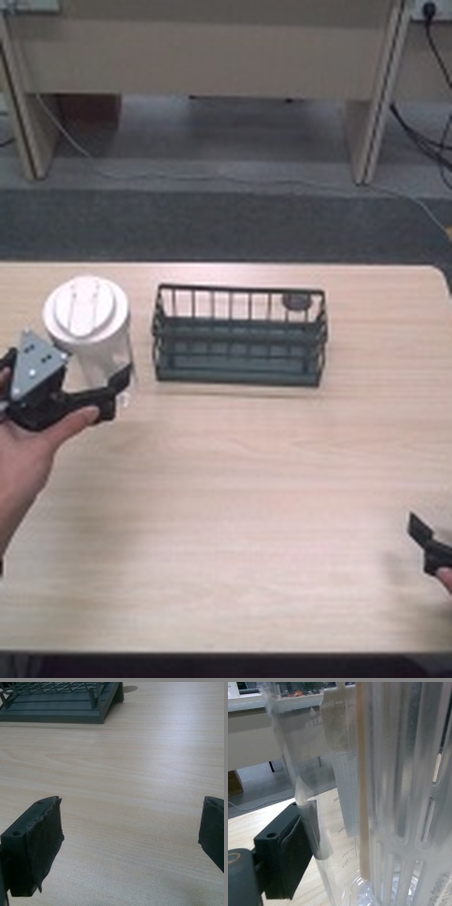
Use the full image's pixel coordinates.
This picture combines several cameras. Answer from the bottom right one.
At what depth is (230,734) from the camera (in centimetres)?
139.1

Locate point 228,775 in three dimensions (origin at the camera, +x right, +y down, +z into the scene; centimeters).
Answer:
(-85.9, -14.3, 175.2)

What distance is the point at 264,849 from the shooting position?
71 mm

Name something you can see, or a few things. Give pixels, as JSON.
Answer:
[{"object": "jar", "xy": [410, 788]}]

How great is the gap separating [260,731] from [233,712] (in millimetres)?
170

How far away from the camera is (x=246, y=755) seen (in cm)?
148.5

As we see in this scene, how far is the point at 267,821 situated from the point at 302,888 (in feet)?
0.558

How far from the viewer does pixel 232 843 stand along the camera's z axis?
35.7cm

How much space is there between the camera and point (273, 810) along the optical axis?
420mm

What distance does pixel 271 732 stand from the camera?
1.455 meters

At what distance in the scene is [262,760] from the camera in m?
1.537

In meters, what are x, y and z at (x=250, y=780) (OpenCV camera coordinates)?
(-0.806, -0.125, 2.030)

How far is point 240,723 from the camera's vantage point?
4.506 ft
